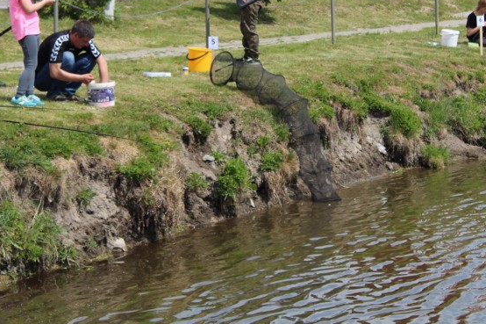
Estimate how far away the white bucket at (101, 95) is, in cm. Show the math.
Edge pixels: (87, 94), (114, 94)
Real size ≈ 27.7 cm
Apparent size = 114 − 87 = 27 px
Focal length ≈ 1100 px
Distance = focal length × real size ÷ apparent size = 1100 × 27.7 ÷ 27 = 1128.5 cm
